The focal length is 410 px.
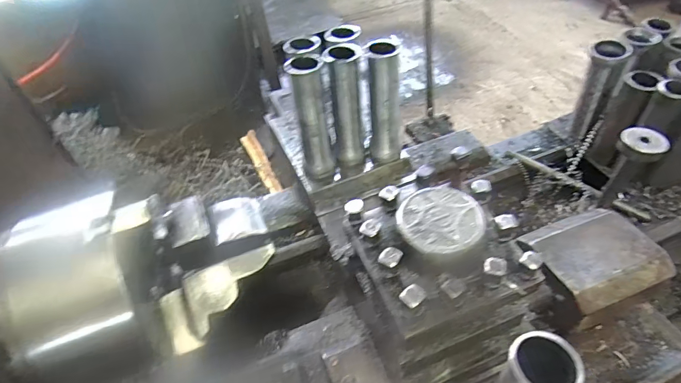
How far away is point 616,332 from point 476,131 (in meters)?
1.658

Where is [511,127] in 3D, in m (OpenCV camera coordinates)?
(0.878, -0.330, 2.096)

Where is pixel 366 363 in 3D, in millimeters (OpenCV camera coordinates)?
(33, 219, 521)

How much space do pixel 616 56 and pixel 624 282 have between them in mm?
421

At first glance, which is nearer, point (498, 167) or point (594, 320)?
point (594, 320)

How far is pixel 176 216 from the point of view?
445 mm

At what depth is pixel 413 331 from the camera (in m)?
0.373

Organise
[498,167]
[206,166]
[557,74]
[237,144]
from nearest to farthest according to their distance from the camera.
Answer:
1. [498,167]
2. [206,166]
3. [237,144]
4. [557,74]

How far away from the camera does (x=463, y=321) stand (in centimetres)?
43.8

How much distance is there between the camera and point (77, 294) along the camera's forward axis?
1.239ft

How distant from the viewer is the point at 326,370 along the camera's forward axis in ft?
1.700

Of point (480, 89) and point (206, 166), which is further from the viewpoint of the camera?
point (480, 89)

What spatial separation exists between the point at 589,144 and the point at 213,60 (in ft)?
6.492

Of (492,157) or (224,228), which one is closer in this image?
(224,228)

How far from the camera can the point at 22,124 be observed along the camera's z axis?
0.717m

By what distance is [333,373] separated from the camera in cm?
51.2

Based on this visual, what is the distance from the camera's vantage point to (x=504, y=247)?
41.6 cm

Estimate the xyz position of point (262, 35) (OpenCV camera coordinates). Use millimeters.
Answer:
(-407, -810, 2128)

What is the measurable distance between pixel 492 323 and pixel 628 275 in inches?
7.03

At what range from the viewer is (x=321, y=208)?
2.148ft

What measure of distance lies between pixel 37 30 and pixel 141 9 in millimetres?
483

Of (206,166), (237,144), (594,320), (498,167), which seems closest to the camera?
(594,320)

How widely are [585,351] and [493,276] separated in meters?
0.246
